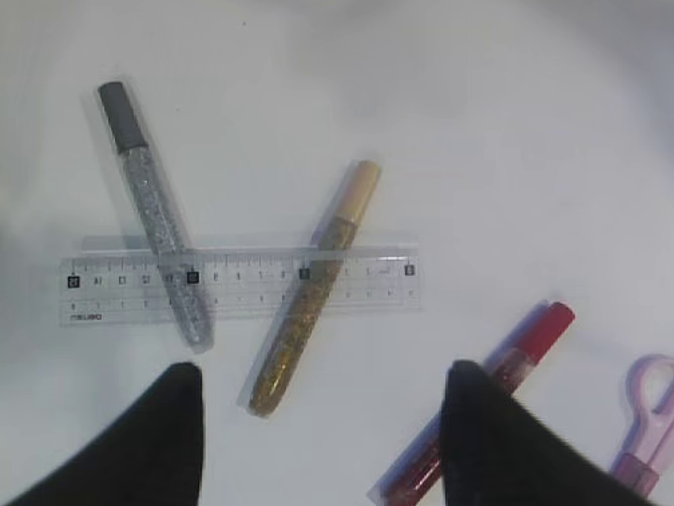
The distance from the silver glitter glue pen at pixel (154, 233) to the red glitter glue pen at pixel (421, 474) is 0.163 meters.
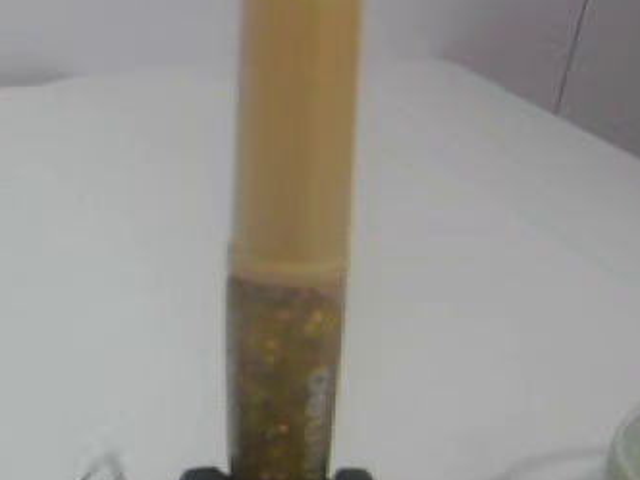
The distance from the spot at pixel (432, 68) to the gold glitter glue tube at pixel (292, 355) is 0.883 meters.
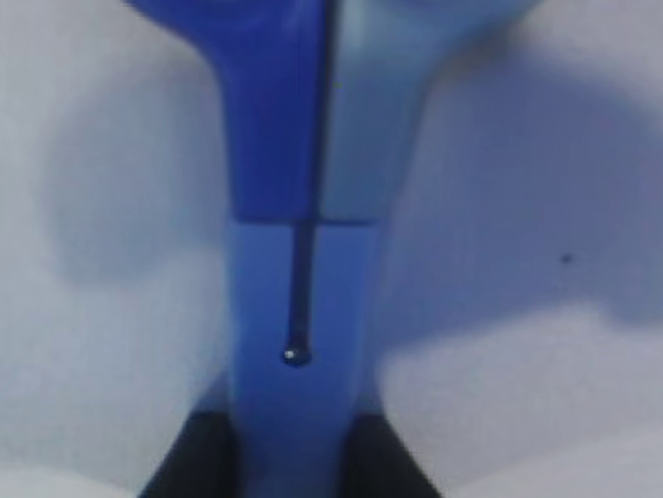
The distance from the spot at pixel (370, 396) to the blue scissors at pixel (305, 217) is 0.033 meters.
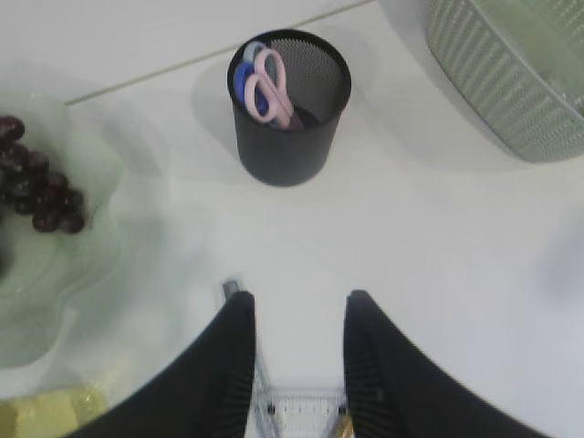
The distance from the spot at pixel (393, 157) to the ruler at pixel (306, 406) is 0.218 meters.
